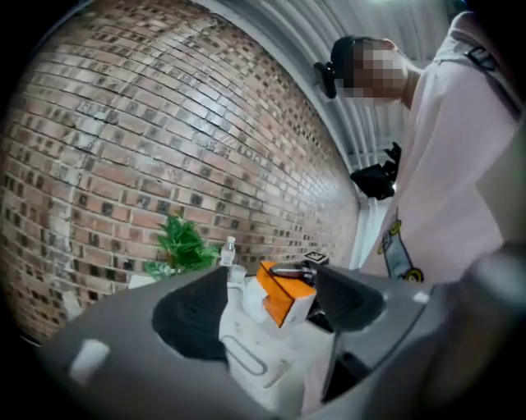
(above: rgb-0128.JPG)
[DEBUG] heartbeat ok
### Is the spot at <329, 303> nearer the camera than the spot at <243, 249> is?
Yes.

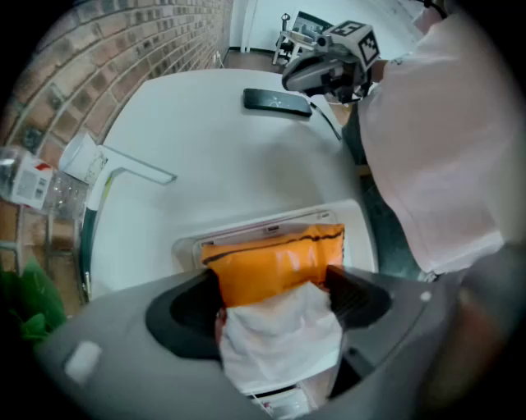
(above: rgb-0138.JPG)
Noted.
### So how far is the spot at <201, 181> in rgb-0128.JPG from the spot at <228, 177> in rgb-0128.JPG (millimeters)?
~135 mm

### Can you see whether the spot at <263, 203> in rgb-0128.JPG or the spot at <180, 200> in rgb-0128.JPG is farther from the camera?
My answer is the spot at <263, 203> in rgb-0128.JPG.

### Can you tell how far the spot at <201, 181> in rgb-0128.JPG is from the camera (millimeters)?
I'd estimate 503 mm.

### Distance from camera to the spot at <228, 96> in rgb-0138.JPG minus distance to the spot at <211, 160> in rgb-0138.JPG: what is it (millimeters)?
The gap is 31 mm.

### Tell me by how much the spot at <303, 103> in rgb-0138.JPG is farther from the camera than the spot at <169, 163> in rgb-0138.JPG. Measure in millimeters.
Roughly 48 mm farther from the camera.

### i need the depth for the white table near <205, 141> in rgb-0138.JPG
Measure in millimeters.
I'd estimate 183 mm.

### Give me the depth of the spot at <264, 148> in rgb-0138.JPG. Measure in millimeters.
Roughly 191 mm.

